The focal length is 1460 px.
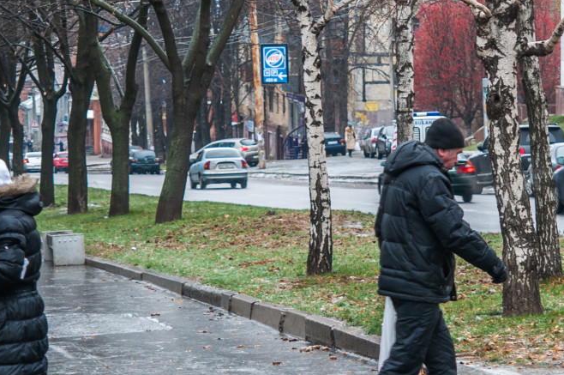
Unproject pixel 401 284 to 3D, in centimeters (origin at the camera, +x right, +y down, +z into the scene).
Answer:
(65, 53, 792)

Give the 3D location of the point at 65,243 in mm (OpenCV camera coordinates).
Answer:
(-3261, 845, 22200)

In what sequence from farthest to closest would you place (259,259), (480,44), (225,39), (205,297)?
(225,39)
(259,259)
(205,297)
(480,44)

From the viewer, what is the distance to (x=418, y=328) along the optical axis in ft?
25.9

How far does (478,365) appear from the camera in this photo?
10.5 m

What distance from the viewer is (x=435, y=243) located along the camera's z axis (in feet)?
26.0

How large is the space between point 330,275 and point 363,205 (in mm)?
17259

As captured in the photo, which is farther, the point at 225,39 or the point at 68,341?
the point at 225,39

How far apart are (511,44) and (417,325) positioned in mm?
5255

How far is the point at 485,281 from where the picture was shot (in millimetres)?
15831

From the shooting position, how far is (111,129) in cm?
3400

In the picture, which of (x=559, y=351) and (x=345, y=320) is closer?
(x=559, y=351)

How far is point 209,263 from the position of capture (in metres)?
20.0

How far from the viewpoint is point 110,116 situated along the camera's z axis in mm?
32850

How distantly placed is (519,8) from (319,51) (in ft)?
13.6

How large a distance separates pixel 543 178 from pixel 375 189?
29163mm

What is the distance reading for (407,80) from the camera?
2009cm

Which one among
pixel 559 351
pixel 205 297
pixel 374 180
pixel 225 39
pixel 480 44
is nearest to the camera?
pixel 559 351

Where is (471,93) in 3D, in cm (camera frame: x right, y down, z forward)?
(943, -464, 7253)

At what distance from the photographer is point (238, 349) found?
41.8 feet

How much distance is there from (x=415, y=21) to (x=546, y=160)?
759cm

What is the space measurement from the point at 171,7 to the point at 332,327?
51.2m

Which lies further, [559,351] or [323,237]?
[323,237]
